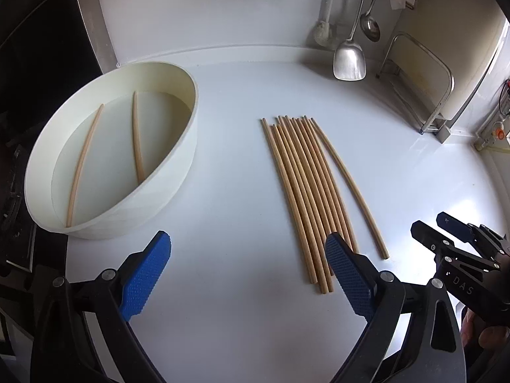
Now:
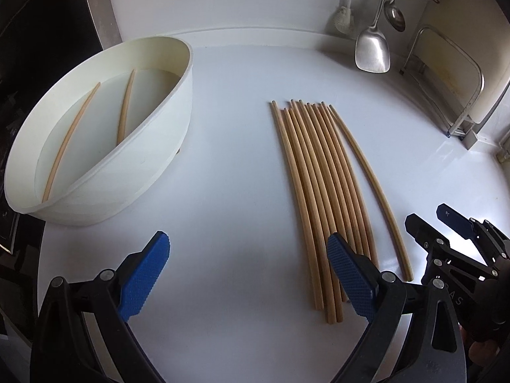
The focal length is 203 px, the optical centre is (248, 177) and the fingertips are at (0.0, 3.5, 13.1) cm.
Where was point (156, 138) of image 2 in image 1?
[178, 164]
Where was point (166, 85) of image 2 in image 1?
[171, 107]
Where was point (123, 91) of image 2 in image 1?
[130, 113]
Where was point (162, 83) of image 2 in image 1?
[166, 105]
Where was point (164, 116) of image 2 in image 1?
[184, 146]
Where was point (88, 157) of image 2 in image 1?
[108, 177]
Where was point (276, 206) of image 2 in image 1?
[272, 212]
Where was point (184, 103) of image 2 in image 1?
[195, 131]
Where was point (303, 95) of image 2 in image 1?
[288, 111]
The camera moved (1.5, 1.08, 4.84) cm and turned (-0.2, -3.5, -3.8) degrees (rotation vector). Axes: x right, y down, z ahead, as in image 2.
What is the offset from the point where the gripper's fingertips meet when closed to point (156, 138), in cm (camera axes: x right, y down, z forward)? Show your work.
Same point in image 1: (178, 164)
Lens distortion: too large to triangulate
Depth by eye ≈ 13.3 cm
Right of the camera ≈ -6.6 cm
Down from the camera ≈ -2.8 cm
From the fingertips = (right, down, depth) − fingertips = (-6.6, -2.8, 13.3) − (0.0, 3.5, 13.1) = (-6.6, -6.3, 0.2) cm
Between the fingers? no
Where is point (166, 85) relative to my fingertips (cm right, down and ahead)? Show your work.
Same point in image 1: (171, 107)
Lens distortion: too large to triangulate
Depth by eye ≈ 23.0 cm
Right of the camera ≈ -10.6 cm
Down from the camera ≈ -12.1 cm
From the fingertips = (right, down, depth) − fingertips = (-10.6, -12.1, 23.0) − (0.0, 3.5, 13.1) = (-10.6, -15.6, 9.9) cm
Between the fingers? no
